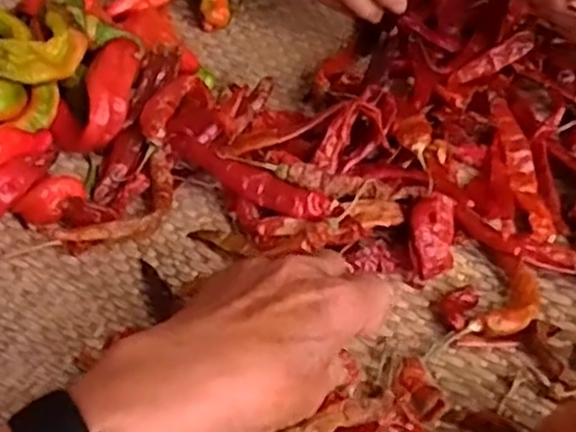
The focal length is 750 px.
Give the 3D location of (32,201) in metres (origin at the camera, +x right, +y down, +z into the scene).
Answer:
(-0.146, -0.008, 0.418)

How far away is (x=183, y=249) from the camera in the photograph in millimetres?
436

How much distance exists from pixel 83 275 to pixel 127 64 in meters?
0.14

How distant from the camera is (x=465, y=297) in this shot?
427 mm

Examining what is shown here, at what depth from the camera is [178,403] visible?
0.27 metres

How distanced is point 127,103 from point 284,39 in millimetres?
152

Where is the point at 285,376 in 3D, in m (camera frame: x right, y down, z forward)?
(-0.001, 0.063, 0.291)

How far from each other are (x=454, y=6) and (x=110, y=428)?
44.8cm

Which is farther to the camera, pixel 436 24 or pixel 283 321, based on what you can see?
pixel 436 24

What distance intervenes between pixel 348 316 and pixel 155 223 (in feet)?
0.50

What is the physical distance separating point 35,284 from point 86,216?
1.86 inches

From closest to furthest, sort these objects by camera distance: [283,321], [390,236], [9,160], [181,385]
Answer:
[181,385] → [283,321] → [9,160] → [390,236]

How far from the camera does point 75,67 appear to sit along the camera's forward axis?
446mm

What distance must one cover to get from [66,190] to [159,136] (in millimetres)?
67

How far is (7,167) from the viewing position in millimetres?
409

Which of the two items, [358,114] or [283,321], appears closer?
[283,321]

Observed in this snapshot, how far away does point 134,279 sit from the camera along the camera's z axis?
41.9cm

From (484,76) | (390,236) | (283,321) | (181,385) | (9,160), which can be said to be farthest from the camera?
(484,76)

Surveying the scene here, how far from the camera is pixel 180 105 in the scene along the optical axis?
0.46m

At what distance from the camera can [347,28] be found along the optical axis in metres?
0.58

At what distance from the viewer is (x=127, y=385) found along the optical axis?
0.26 metres

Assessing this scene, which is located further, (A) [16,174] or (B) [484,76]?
(B) [484,76]

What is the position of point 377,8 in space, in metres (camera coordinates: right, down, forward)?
(0.057, -0.134, 0.495)
